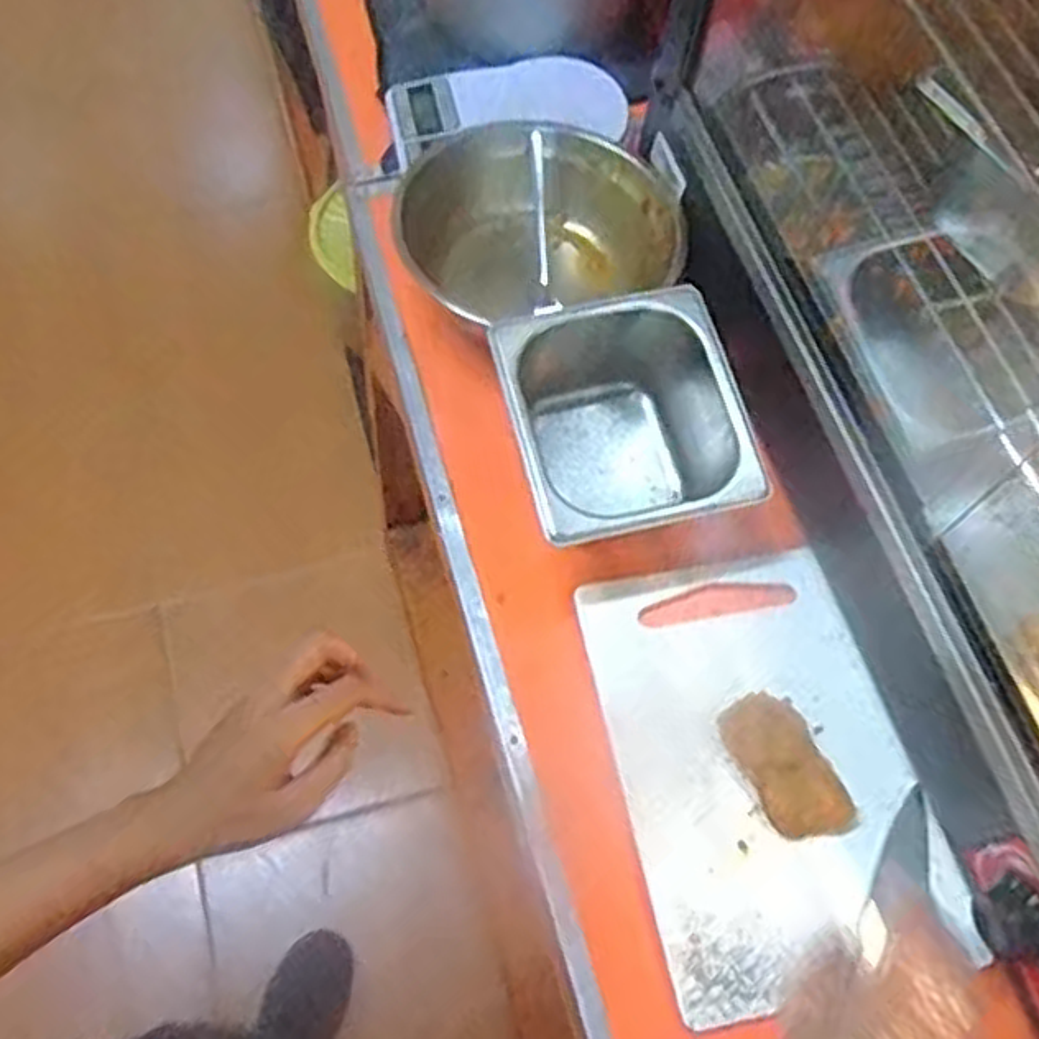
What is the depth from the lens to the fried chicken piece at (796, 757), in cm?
65.9
